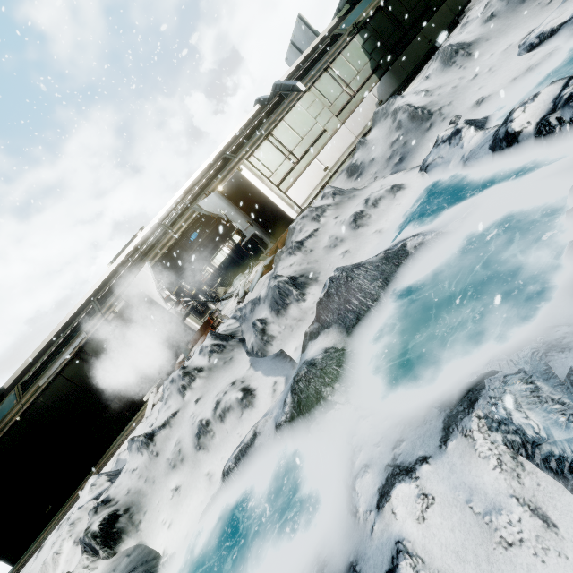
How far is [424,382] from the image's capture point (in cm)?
259

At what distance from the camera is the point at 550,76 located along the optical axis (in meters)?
4.39

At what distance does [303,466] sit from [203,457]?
214cm

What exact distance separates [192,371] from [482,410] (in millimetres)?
5373

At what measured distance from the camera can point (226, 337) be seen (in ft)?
21.2

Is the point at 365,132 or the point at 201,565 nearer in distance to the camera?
the point at 201,565

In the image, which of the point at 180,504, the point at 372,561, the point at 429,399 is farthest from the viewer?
the point at 180,504

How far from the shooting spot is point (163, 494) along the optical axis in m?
4.48

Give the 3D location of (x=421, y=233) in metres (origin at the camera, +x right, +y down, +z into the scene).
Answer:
(1.88, -0.74, 4.00)

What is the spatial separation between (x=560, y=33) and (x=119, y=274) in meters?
13.4

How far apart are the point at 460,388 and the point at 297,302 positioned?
3.55 m

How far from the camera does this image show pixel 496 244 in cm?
304

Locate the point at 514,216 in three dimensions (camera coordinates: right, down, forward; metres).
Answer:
(2.41, -0.74, 3.03)

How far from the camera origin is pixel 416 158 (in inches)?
252

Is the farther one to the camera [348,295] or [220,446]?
[220,446]

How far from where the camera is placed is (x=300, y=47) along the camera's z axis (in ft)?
59.5

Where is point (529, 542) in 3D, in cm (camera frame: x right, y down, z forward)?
(103, 109, 122)

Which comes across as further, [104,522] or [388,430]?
[104,522]

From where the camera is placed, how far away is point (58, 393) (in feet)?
28.9

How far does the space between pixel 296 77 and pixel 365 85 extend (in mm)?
3018

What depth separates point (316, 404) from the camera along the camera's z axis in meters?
3.23

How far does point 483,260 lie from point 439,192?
2.44m

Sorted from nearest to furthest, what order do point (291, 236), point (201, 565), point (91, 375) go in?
point (201, 565)
point (291, 236)
point (91, 375)
